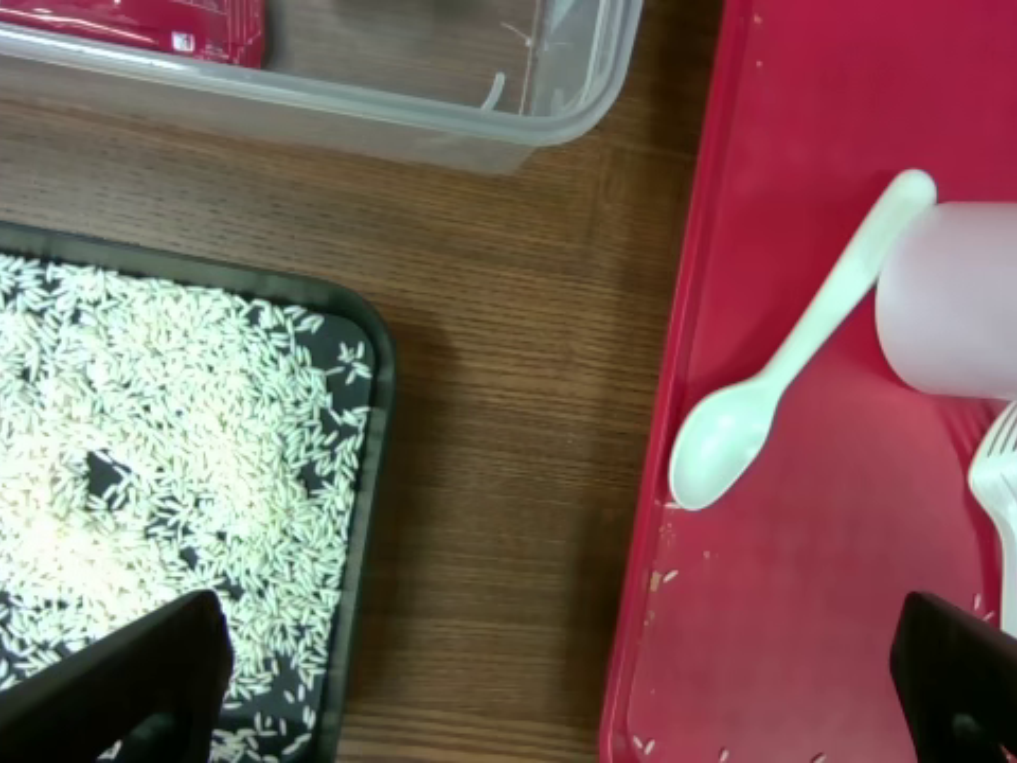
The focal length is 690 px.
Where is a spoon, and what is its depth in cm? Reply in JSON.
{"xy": [723, 433], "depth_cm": 26.0}
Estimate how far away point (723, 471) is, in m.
0.263
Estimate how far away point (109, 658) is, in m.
0.072
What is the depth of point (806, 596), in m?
0.281
